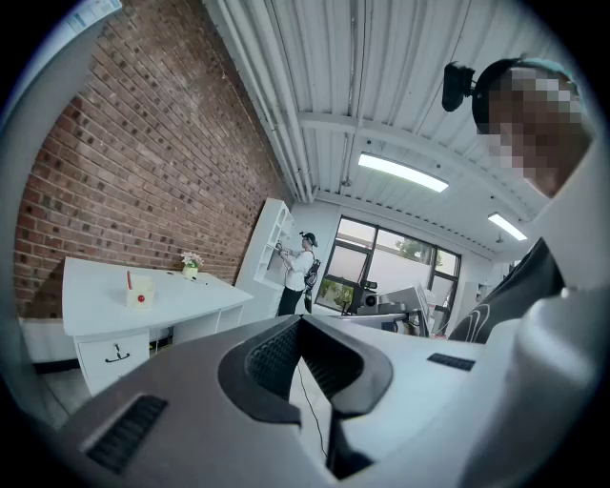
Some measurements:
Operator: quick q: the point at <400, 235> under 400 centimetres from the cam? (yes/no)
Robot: yes
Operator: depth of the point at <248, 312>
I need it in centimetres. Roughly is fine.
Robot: I'd say 172 centimetres.
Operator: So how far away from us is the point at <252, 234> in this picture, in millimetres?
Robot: 2008 millimetres, roughly.
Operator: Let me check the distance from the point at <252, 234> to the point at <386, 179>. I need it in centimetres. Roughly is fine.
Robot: That's roughly 239 centimetres.
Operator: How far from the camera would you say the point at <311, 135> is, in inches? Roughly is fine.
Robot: Looks like 70 inches.
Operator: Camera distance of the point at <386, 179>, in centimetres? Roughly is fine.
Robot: I'd say 216 centimetres.
